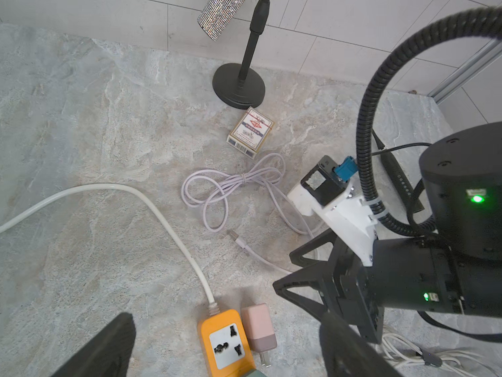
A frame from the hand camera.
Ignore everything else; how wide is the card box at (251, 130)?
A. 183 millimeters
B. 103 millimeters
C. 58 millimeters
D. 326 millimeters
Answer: C
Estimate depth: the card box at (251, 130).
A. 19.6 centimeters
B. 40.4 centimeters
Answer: B
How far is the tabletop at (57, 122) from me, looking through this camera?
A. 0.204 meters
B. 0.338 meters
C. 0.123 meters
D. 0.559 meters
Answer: B
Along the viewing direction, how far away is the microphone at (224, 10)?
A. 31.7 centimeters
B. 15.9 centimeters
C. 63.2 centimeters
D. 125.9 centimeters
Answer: A
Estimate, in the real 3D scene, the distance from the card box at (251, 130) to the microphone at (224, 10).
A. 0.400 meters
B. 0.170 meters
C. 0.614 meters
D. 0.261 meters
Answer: B
